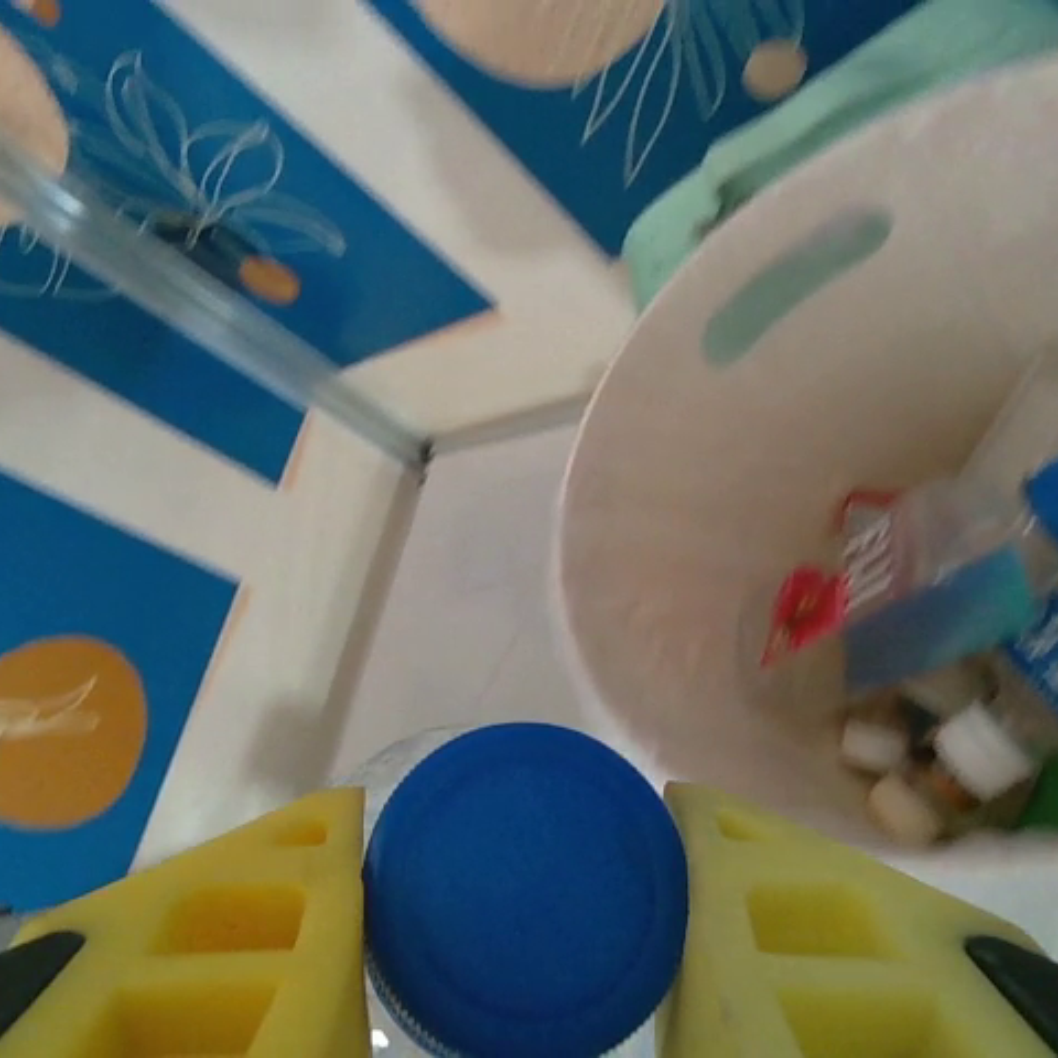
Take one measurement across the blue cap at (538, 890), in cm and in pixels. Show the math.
Physical size ≈ 2.7 cm
Endpoints: (366, 890), (686, 890)
Apparent size = 686 - 366 = 320 px
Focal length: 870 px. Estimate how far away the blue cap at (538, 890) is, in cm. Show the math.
Depth = focal length * physical size / apparent size = 870 * 2.7 / 320 = 7.3 cm
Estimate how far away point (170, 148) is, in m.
0.699
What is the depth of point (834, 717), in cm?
42.9
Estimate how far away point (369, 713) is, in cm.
85.5
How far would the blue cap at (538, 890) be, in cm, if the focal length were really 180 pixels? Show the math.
Depth = focal length * physical size / apparent size = 180 * 2.7 / 320 = 1.5 cm
